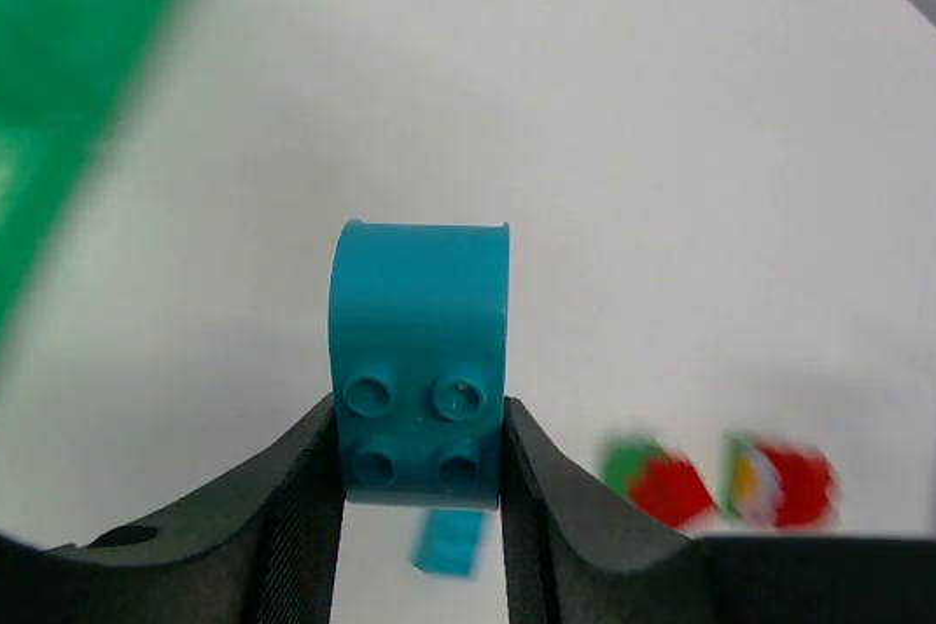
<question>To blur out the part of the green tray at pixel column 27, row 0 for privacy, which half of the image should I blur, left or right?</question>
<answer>Left</answer>
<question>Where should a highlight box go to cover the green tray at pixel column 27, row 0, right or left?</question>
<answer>Left</answer>
